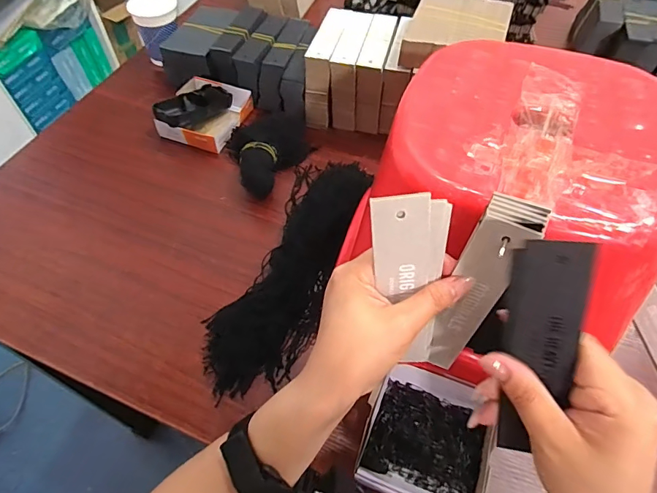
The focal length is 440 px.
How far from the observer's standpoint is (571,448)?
8.27 inches

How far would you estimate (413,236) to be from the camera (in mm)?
246

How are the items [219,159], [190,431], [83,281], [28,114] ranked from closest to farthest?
1. [190,431]
2. [83,281]
3. [219,159]
4. [28,114]

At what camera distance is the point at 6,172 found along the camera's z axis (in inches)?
23.30

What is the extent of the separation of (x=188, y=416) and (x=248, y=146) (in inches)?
13.27

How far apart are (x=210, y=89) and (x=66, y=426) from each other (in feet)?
3.238

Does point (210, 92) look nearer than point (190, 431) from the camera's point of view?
No

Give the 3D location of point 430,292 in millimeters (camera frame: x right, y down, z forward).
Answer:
(59, 27, 258)

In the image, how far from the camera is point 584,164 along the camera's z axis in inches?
11.37

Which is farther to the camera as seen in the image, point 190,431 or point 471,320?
point 190,431

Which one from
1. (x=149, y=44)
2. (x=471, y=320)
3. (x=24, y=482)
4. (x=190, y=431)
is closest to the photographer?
(x=471, y=320)

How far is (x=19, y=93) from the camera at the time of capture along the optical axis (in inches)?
54.81

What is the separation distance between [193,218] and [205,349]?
7.70 inches

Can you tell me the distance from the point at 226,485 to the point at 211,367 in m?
0.162

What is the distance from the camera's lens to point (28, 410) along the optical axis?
1.119 m

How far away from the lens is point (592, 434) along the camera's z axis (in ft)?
0.684

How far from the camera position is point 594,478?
207 millimetres

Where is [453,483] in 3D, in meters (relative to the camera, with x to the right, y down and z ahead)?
(0.104, 0.198, 0.365)

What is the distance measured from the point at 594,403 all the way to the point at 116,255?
0.506 metres

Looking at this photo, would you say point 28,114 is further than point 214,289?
Yes

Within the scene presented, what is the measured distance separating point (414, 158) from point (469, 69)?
0.114 metres

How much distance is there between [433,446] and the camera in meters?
0.382

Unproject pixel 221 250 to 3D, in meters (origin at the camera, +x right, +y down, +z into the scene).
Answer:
(-0.131, 0.005, 0.529)
